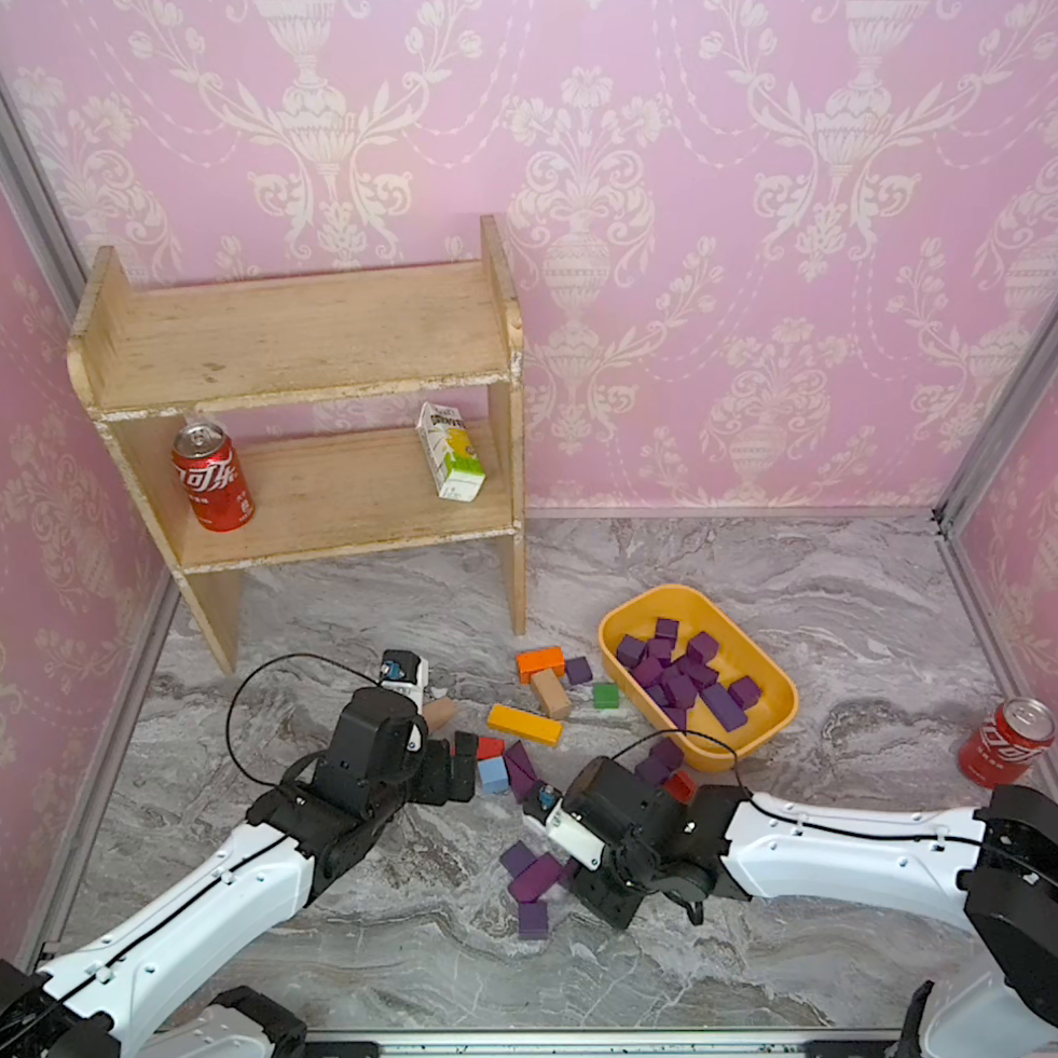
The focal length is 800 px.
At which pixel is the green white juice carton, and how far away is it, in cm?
(454, 464), 91.2 cm
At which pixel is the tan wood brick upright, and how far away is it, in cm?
(548, 687), 101.1 cm
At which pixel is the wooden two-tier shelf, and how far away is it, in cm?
(326, 494), 96.0 cm
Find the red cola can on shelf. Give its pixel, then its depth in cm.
(218, 489), 85.8 cm
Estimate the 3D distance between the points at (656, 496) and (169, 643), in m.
0.73
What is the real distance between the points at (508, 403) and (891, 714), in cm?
62.6
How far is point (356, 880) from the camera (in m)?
0.88
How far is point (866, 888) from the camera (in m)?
0.53
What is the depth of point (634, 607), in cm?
104.4
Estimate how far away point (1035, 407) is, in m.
1.07
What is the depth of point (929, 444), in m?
1.17
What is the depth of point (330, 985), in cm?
81.7
